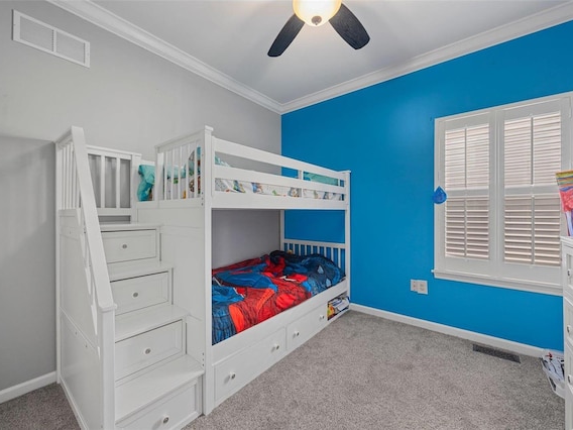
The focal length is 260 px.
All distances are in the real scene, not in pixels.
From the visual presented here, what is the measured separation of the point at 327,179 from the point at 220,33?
66.8 inches

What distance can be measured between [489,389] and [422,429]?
0.69m

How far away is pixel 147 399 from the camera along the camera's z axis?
1247 mm

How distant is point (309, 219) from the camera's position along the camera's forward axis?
352 cm

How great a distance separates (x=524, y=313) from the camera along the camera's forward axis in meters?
2.24

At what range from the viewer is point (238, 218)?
3188 millimetres

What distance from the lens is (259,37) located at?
7.55 ft

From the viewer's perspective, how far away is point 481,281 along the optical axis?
2.40 m

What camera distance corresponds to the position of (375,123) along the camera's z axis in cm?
300

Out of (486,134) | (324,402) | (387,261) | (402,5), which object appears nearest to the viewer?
(324,402)

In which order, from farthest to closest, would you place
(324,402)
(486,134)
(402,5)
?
(486,134)
(402,5)
(324,402)

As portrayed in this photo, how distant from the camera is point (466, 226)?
249cm

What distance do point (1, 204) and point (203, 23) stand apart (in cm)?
192

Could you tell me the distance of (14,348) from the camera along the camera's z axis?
1.61 m

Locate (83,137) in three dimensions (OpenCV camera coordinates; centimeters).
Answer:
(-121, -46, 152)

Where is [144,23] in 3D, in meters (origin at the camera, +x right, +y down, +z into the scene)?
(-1.15, -1.55, 2.09)

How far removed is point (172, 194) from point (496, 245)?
2691 mm

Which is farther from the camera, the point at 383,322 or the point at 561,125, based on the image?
the point at 383,322

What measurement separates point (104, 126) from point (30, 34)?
25.7 inches

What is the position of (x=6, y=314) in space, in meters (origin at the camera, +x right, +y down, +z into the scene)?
(-1.76, 0.62, 1.59)

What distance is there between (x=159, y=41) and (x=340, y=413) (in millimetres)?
3142

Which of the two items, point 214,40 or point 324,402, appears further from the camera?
point 214,40

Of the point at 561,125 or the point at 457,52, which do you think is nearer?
the point at 561,125
